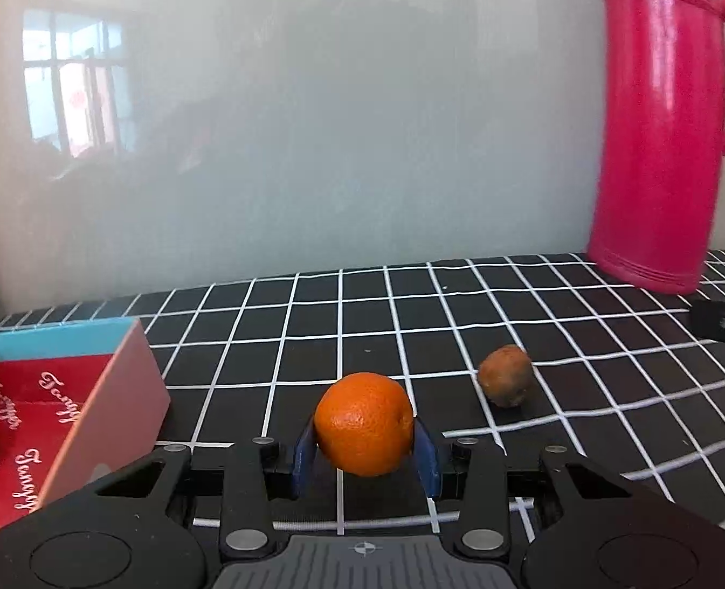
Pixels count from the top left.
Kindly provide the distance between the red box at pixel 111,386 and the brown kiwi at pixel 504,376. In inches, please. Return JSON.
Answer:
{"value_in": 7.3}
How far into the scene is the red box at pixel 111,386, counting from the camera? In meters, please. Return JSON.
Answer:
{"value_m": 0.148}
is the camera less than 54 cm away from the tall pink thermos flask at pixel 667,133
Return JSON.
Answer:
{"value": true}
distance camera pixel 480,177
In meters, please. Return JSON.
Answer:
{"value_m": 0.361}
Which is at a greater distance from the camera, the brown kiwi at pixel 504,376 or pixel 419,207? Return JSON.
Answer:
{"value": "pixel 419,207"}
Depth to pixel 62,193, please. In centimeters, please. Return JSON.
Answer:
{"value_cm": 33.1}
